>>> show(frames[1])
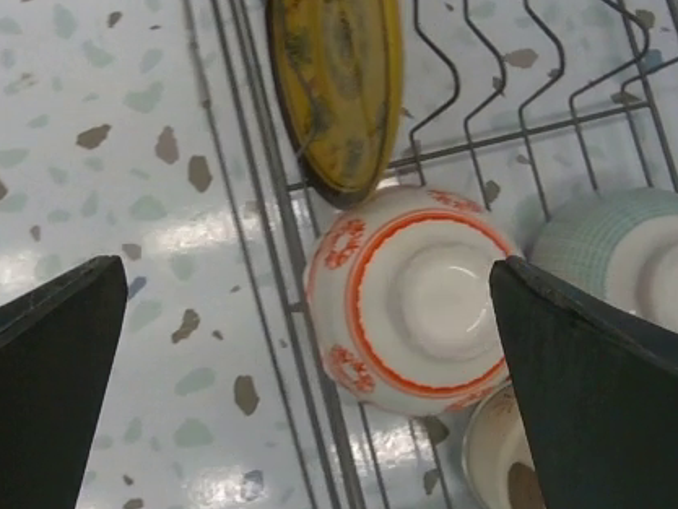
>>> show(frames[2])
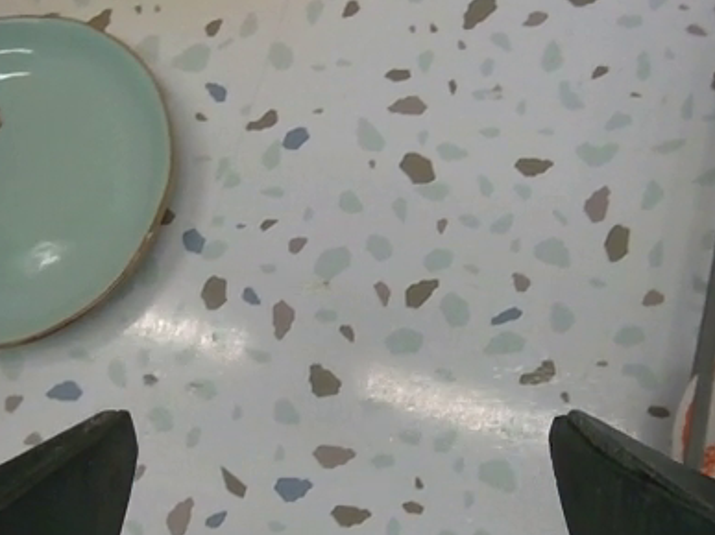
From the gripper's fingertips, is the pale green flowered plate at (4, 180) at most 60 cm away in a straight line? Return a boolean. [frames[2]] true
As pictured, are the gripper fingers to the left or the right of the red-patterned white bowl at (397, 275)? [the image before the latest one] left
